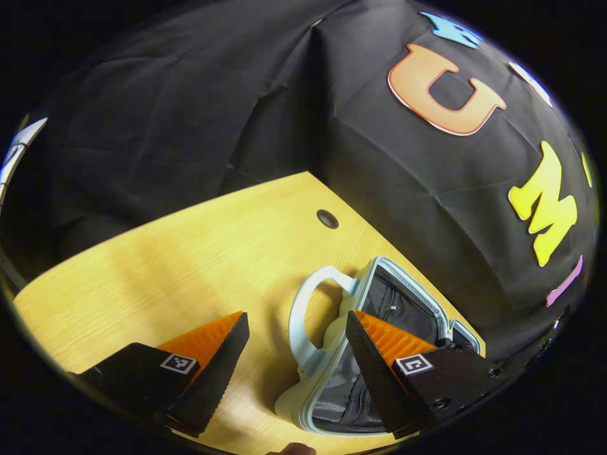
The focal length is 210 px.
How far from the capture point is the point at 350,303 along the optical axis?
0.197 meters

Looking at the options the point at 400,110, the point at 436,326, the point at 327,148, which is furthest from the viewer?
the point at 327,148

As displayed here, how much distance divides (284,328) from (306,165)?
45.2 centimetres

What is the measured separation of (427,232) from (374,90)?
1.375ft

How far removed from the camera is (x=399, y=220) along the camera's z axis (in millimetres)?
461

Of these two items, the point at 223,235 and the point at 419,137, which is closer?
the point at 223,235

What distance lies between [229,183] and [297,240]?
377 millimetres

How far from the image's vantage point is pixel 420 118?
0.338 metres

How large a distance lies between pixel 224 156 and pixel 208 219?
0.337 meters

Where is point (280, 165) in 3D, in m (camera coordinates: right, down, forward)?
(-0.064, -0.193, 0.527)

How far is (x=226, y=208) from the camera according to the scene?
0.799 ft

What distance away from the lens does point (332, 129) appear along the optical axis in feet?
1.417

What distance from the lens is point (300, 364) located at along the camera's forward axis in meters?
0.117

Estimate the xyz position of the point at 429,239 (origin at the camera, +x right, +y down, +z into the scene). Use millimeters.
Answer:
(325, 35, 444)

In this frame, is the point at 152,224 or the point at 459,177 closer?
the point at 152,224

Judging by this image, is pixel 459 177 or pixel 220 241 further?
pixel 459 177

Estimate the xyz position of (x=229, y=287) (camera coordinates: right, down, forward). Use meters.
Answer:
(-0.071, 0.065, 0.174)

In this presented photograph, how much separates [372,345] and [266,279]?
0.468ft

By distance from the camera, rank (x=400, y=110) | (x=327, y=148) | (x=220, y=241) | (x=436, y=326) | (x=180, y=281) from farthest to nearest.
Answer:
(x=327, y=148), (x=400, y=110), (x=436, y=326), (x=220, y=241), (x=180, y=281)

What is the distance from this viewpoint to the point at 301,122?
0.449m

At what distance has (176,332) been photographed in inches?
4.53

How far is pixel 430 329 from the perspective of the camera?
23.9 cm

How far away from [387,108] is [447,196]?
0.275 m
